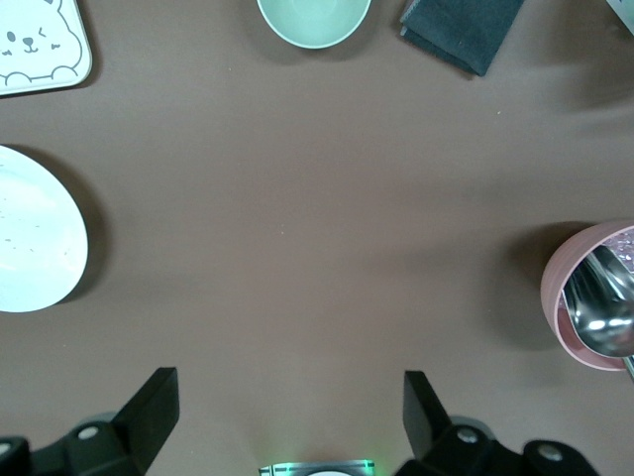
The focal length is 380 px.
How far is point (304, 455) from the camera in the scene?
643mm

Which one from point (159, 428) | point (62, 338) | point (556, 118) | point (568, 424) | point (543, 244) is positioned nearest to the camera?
point (159, 428)

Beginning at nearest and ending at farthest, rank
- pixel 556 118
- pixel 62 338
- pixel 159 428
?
pixel 159 428
pixel 556 118
pixel 62 338

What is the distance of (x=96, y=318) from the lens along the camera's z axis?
21.98 inches

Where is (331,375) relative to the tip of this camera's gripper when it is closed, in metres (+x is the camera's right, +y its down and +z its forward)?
(0.029, 0.150, 0.429)

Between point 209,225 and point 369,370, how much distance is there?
0.324m

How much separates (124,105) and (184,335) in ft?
1.069

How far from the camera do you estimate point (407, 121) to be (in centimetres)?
47.7

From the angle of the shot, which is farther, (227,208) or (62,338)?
(62,338)

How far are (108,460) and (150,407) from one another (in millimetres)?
32

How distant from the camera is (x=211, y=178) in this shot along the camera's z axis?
496 mm

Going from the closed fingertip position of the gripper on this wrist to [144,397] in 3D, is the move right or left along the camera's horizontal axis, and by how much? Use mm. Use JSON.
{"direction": "left", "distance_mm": 47}

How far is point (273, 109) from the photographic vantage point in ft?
1.543

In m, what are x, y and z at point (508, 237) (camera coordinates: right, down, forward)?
(0.261, -0.003, 0.526)

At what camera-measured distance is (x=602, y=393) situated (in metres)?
0.608

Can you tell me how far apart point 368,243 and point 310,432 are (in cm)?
33.8

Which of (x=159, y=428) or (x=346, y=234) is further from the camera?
(x=346, y=234)

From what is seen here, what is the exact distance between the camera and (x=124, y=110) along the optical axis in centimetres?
46.9

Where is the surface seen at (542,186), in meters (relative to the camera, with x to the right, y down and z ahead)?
(0.295, -0.070, 0.504)

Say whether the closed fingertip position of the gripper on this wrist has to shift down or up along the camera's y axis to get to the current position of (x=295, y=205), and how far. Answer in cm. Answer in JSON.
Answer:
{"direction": "up", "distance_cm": 10.4}

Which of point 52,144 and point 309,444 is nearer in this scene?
point 52,144

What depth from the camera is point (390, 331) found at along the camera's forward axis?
57.0 centimetres

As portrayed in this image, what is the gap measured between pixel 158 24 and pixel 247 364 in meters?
0.469

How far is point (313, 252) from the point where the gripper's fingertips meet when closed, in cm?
36.8

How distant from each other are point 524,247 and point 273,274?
351 millimetres

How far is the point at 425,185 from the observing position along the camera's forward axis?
50.2 cm

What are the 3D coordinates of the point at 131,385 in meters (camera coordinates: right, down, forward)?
(-0.294, 0.228, 0.595)
